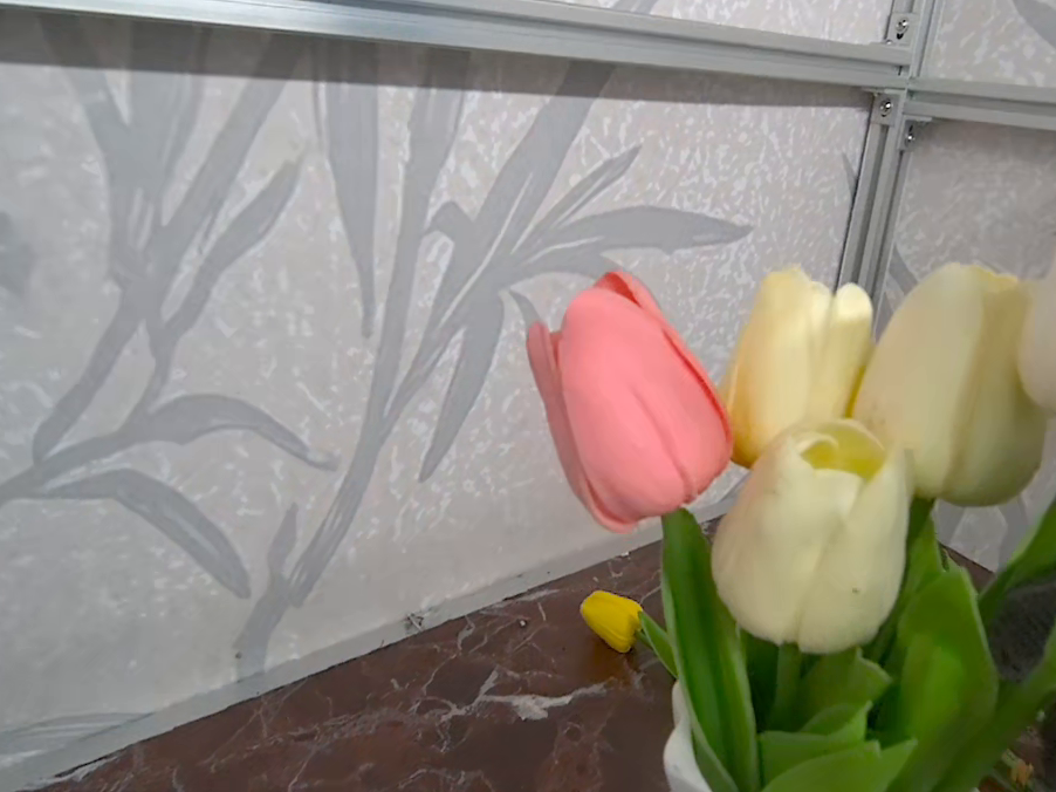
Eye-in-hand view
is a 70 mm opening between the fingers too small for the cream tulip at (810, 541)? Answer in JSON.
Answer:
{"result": false}
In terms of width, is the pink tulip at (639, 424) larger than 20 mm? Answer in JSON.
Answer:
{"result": true}
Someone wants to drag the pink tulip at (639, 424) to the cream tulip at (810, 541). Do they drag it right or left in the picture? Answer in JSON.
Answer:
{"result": "right"}
